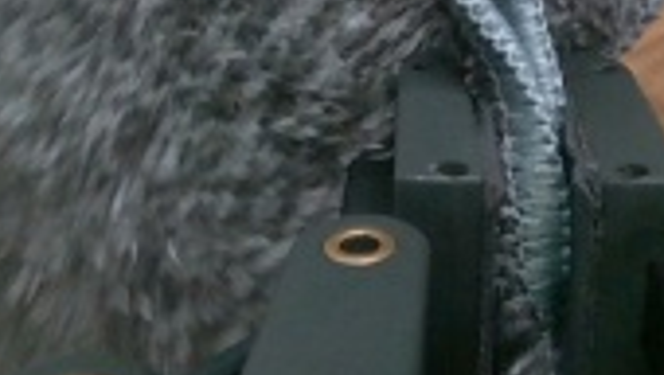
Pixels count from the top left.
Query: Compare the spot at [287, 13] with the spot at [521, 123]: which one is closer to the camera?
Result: The spot at [521, 123]
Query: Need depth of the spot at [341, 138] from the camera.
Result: ~4.7 in
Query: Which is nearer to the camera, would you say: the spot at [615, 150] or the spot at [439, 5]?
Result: The spot at [615, 150]
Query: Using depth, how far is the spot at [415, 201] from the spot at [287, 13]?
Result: ~1.9 in
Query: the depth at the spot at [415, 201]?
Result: ~3.4 in
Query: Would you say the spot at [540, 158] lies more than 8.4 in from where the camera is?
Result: No
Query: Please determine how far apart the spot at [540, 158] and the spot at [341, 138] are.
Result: ~1.3 in
